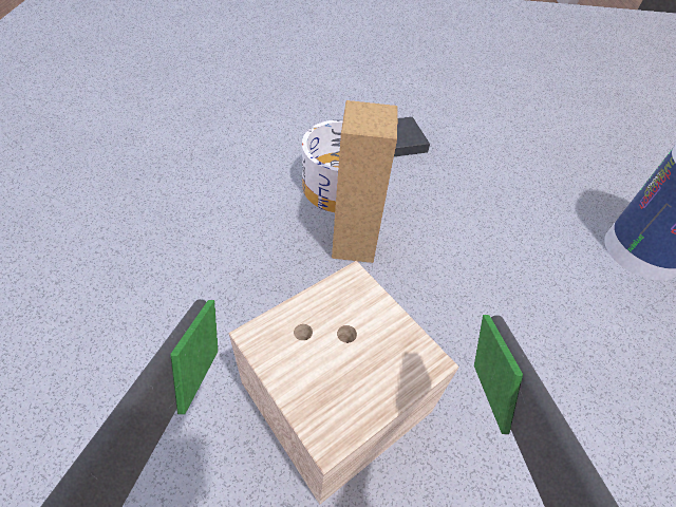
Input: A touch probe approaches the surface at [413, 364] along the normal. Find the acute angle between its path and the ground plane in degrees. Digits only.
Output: 90
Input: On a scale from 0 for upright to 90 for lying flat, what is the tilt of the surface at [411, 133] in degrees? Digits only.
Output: 90
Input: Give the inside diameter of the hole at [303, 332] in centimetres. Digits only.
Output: 1.0
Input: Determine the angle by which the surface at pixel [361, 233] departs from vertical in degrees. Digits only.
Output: 0
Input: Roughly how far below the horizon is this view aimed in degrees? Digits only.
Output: 50
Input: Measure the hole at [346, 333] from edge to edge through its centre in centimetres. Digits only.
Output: 1.0
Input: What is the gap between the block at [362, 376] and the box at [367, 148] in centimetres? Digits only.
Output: 4.9
